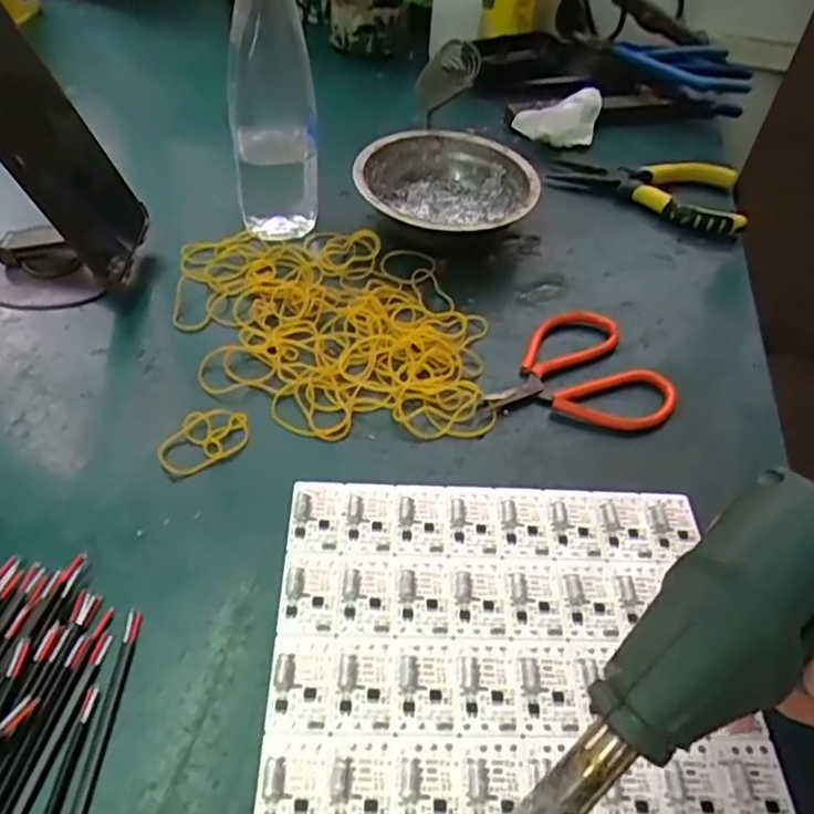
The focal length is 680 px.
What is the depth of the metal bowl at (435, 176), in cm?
48.4
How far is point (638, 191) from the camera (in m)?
0.499
